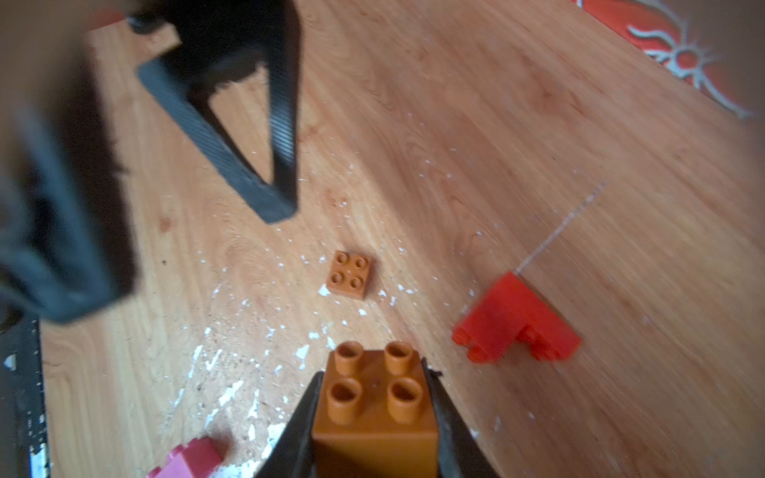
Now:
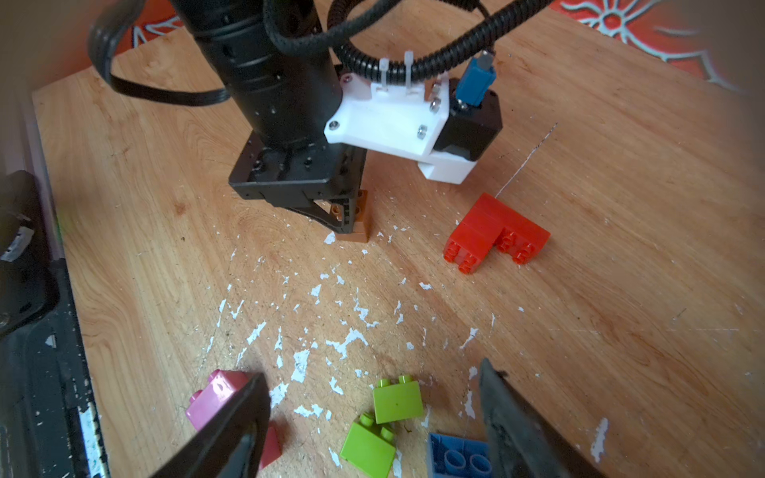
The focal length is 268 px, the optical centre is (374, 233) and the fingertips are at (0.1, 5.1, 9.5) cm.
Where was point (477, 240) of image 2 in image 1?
[493, 333]
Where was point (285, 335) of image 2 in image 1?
[261, 401]
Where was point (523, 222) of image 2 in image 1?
[551, 318]
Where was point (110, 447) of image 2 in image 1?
out of view
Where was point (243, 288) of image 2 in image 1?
[222, 334]
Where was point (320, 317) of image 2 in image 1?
[303, 386]
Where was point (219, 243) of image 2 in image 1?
[203, 274]
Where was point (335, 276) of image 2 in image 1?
[326, 337]
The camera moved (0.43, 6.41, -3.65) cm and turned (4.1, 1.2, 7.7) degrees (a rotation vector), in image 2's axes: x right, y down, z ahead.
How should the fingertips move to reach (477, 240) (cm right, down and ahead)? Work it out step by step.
Match in image 1: (493, 333)
Lens distortion: small
Without the rotation = (493, 333) rotated by (-4.1, -1.2, -7.7) degrees = (503, 337)
Shift in y = 337 - 240 = 97 px
Pixels from centre = 337 - 233 = 104 px
Depth = (focal length * move down - pixels from centre * move ahead) / shift = (268 * 6.41 - 104 * (-3.65)) / 97 = (1717.88 - (-379.6)) / 97 = 2097.48 / 97 = 21.6 cm
Right of the camera = (x - centre x) * depth / focal length = (477 - 374) * 21.6 / 268 = 8.3 cm
Down from the camera = (y - centre y) * depth / focal length = (240 - 233) * 21.6 / 268 = 0.6 cm
Offset = (right, down, depth) - fingertips = (8.3, 0.6, 21.6) - (0.1, 5.1, 9.5) = (8.2, -4.5, 12.1) cm
Between the fingers? no
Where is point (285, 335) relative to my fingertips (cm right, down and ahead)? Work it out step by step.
Match in image 1: (261, 401)
Lens distortion: small
Without the rotation = (261, 401) rotated by (-4.1, -1.2, -7.7) degrees = (275, 446)
Shift in y = 446 - 335 = 111 px
Pixels from centre = 446 - 233 = 213 px
Depth = (focal length * move down - pixels from centre * move ahead) / shift = (268 * 6.41 - 213 * (-3.65)) / 111 = (1717.88 - (-777.45)) / 111 = 2495.33 / 111 = 22.5 cm
Right of the camera ~ -7.5 cm
Down from the camera ~ 8.0 cm
Offset = (right, down, depth) - fingertips = (-7.5, 8.0, 22.5) - (0.1, 5.1, 9.5) = (-7.6, 2.9, 13.0) cm
Between the fingers? no
